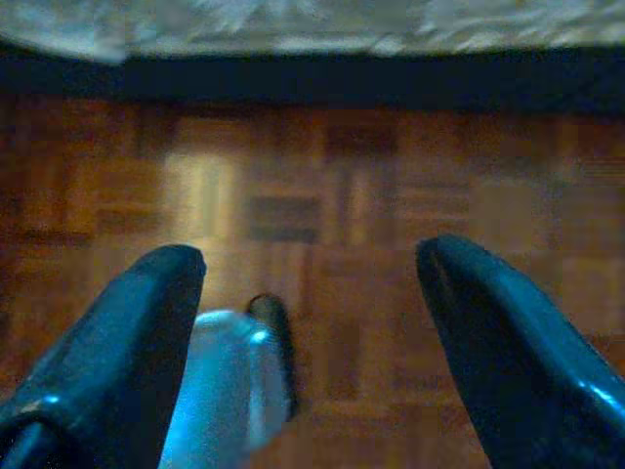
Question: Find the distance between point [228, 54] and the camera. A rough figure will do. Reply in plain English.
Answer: Along the camera's viewing axis, point [228, 54] is 53 cm out.

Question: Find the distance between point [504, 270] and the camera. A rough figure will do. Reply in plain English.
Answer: Along the camera's viewing axis, point [504, 270] is 7 cm out.

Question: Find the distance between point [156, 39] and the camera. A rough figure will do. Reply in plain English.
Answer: Along the camera's viewing axis, point [156, 39] is 50 cm out.

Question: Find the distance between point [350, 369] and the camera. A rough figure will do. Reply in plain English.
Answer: Along the camera's viewing axis, point [350, 369] is 66 cm out.

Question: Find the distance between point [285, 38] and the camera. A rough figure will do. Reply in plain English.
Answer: Along the camera's viewing axis, point [285, 38] is 50 cm out.

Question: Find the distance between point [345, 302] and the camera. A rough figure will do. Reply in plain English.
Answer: Along the camera's viewing axis, point [345, 302] is 67 cm out.

